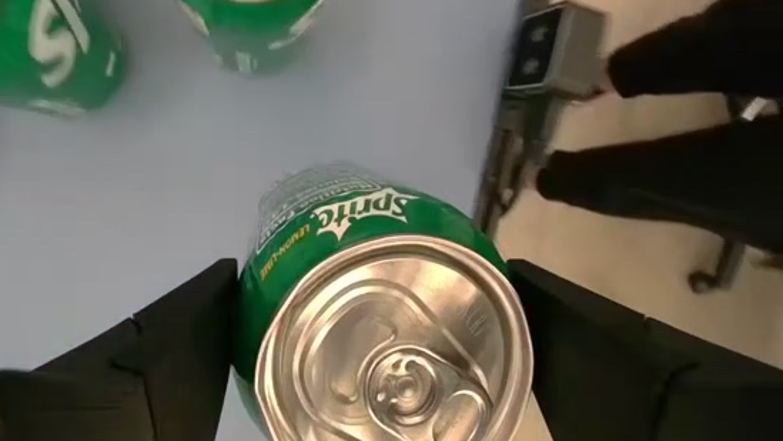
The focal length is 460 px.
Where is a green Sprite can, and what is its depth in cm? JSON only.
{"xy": [385, 348], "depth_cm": 9.0}
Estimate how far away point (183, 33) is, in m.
0.257
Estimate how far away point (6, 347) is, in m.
0.261
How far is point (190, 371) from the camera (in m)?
0.076
